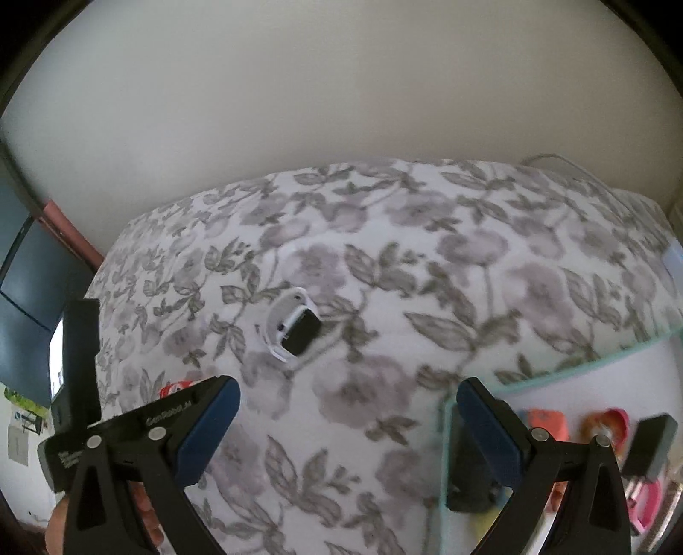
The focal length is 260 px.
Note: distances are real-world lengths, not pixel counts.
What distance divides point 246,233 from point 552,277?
35.7 centimetres

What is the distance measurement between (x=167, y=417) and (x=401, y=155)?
40.7 centimetres

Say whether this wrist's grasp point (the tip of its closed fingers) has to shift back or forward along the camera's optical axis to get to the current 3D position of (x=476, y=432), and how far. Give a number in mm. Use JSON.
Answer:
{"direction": "back", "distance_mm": 46}

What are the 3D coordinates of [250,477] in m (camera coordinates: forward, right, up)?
(0.170, -0.078, -0.146)

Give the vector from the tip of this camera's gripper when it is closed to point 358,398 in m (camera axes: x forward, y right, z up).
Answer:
(0.057, 0.008, -0.036)

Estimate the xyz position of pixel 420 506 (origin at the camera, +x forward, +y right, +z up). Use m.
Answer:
(0.134, 0.051, -0.141)

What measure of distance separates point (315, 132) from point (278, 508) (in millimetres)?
458

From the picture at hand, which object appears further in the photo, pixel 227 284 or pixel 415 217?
pixel 227 284

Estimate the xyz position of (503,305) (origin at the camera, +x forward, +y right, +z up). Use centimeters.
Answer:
(18.7, 12.9, -0.4)

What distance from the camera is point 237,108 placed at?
0.314 meters

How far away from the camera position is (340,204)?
0.984 feet

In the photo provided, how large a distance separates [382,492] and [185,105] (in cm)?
59.7

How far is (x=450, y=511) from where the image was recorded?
0.376 ft

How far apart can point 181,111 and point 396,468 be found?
59.4cm

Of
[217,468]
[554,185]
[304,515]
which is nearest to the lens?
[304,515]

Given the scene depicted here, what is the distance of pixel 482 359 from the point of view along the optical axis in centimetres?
17.3

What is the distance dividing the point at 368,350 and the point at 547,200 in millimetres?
273

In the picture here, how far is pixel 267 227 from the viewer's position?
317mm

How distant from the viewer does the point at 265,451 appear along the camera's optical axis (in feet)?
0.593

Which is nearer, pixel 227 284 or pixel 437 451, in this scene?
pixel 437 451

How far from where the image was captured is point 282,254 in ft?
0.921

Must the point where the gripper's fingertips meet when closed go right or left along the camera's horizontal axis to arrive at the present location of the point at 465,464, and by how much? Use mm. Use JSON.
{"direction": "right", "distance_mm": 69}

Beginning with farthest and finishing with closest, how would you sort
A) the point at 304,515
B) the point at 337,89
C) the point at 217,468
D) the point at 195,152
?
the point at 195,152, the point at 337,89, the point at 217,468, the point at 304,515

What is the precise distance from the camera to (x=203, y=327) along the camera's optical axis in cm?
26.1

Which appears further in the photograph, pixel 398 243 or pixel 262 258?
pixel 262 258

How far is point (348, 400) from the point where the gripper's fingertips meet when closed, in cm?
6.9

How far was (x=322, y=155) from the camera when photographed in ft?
1.214
